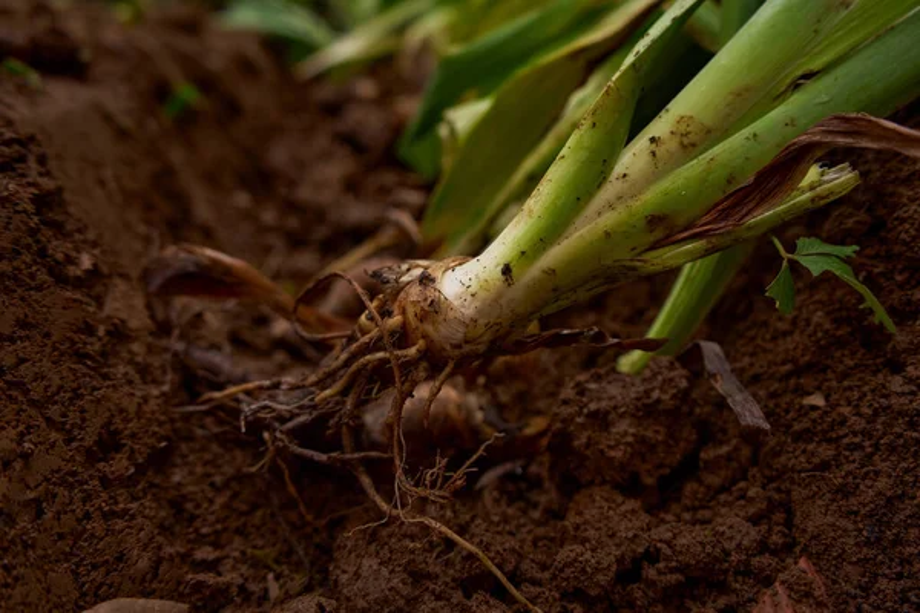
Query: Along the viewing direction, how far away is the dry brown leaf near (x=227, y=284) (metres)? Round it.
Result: That's 0.49 metres.
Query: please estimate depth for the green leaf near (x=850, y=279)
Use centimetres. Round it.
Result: Roughly 38 centimetres.
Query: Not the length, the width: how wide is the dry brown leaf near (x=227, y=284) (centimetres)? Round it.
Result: The dry brown leaf near (x=227, y=284): about 2 centimetres.
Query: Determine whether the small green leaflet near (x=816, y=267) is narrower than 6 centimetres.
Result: yes
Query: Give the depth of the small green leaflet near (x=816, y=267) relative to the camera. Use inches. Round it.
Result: Roughly 15 inches from the viewpoint.
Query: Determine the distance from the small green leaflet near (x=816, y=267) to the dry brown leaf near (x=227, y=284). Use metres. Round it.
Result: About 0.25 metres apart.
